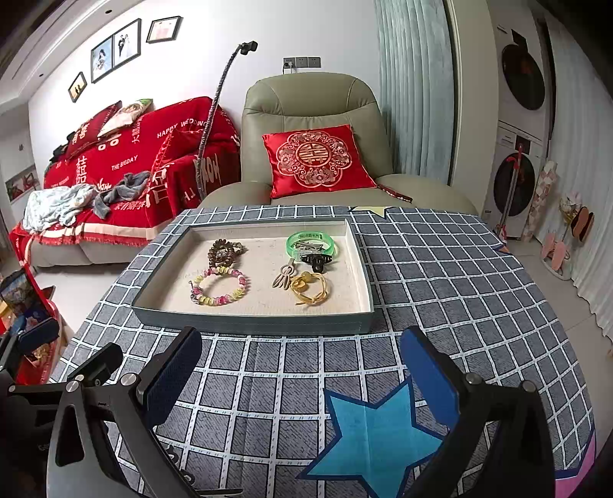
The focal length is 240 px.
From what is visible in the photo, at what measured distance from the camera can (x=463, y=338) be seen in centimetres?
21.5

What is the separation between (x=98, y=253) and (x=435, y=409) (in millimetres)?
1631

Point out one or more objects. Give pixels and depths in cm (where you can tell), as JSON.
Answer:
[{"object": "beige knot ornament", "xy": [284, 278], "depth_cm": 31.4}, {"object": "green armchair", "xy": [310, 115], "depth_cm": 103.3}, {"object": "green bangle", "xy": [311, 242]}, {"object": "shallow grey tray", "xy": [253, 321], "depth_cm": 22.9}, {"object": "black clip", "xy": [316, 261], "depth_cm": 32.7}, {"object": "brown bead bracelet", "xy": [224, 251]}]

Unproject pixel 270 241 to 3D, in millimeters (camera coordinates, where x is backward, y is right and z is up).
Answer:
(-400, -51, 34)

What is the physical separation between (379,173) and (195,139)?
38.54 inches

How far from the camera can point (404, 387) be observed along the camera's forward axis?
7.23 inches

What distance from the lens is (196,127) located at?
123.2cm

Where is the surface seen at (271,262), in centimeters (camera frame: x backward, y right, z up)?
(-34.9, -4.3, -0.1)

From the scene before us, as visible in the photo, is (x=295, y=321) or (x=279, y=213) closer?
(x=295, y=321)

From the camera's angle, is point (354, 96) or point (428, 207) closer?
point (428, 207)

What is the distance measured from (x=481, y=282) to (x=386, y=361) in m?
0.217

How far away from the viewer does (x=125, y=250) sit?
102.0cm

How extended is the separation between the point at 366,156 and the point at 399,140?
0.297 m

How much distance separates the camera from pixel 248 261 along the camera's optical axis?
1.162 ft

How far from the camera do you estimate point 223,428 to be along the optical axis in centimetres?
16.1

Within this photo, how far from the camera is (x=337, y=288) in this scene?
0.298 m

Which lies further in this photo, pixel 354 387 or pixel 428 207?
pixel 428 207

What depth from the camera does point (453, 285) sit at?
0.939 feet
